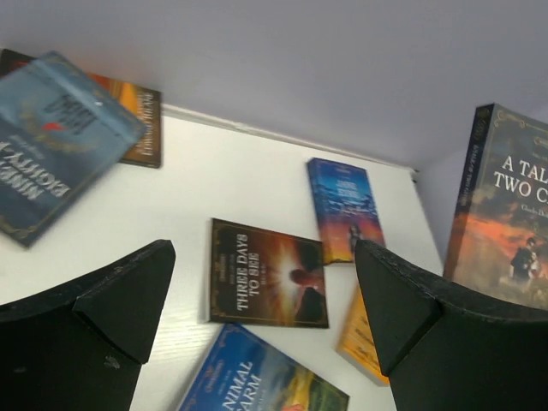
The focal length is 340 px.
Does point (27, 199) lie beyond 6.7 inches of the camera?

Yes

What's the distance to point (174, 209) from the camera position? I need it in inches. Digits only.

18.4

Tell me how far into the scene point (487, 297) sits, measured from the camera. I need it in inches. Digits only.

3.3

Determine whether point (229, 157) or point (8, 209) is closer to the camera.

point (8, 209)

